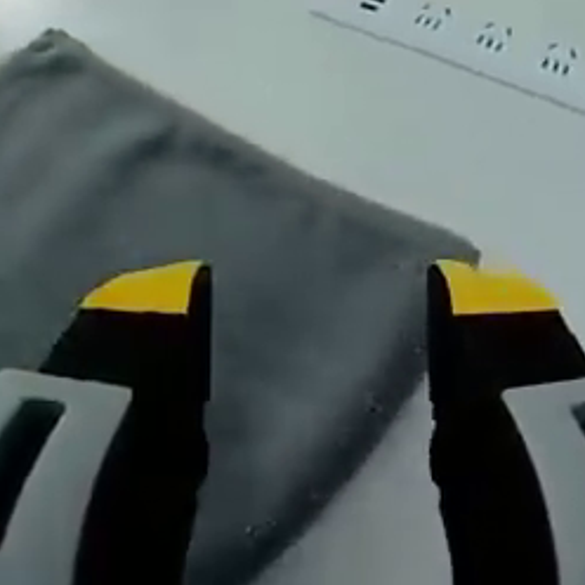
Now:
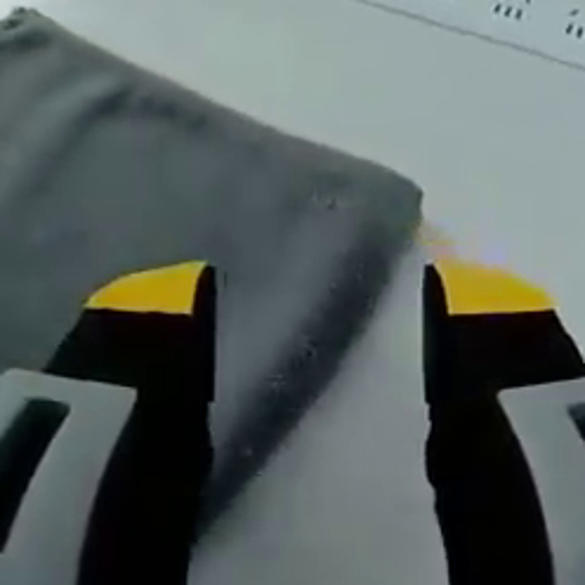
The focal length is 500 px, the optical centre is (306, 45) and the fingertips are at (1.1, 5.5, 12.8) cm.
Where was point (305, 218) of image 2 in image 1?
[360, 276]
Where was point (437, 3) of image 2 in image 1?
[485, 54]
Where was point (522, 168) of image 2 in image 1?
[565, 228]
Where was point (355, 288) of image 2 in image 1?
[408, 350]
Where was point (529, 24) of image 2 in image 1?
[574, 80]
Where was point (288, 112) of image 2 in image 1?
[338, 163]
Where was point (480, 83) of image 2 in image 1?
[526, 140]
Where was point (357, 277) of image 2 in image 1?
[407, 342]
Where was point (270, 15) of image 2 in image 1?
[313, 57]
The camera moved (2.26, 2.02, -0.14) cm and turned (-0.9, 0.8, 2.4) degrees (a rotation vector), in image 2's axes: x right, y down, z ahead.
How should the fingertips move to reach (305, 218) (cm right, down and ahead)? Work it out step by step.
Same point in image 1: (360, 276)
Lens distortion: too large to triangulate
Estimated depth ≈ 19.3 cm
Right of the camera ≈ 0.0 cm
Down from the camera ≈ 7.0 cm
From the fingertips = (right, down, depth) - fingertips = (0.0, 7.0, 19.3) - (1.1, 5.5, 12.8) = (-1.1, 1.5, 6.5) cm
Between the fingers? no
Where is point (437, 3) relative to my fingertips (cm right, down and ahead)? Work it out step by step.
Same point in image 1: (485, 54)
Lens distortion: too large to triangulate
Estimated depth ≈ 27.6 cm
Right of the camera ≈ 7.4 cm
Down from the camera ≈ -2.4 cm
From the fingertips = (right, down, depth) - fingertips = (7.4, -2.4, 27.6) - (1.1, 5.5, 12.8) = (6.3, -7.9, 14.8) cm
Between the fingers? no
